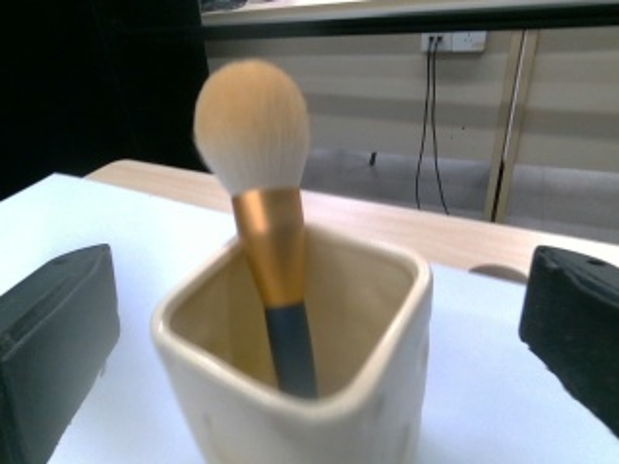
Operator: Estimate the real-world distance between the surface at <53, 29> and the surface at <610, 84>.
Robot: It's about 160.3 cm.
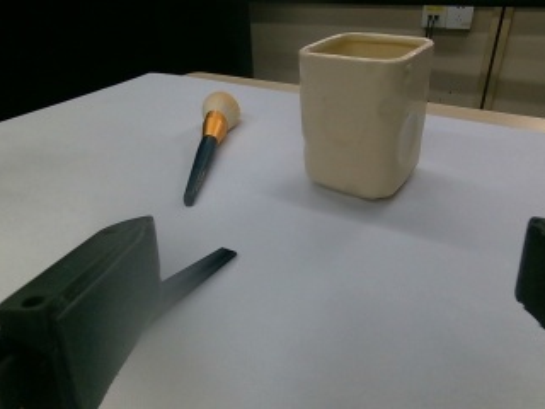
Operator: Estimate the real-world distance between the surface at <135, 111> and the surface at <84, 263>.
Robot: It's about 49.7 cm.
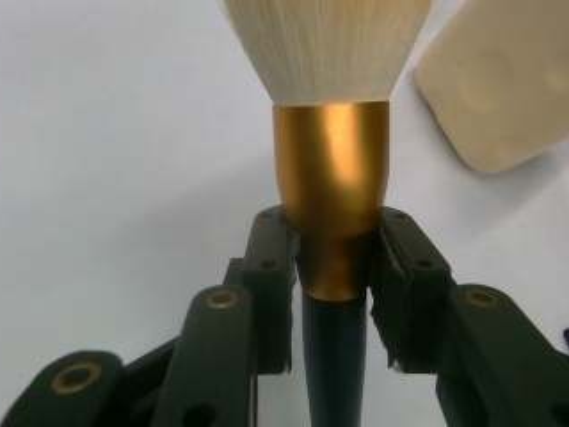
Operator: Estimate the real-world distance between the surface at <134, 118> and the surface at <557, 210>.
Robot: It's about 24.4 cm.
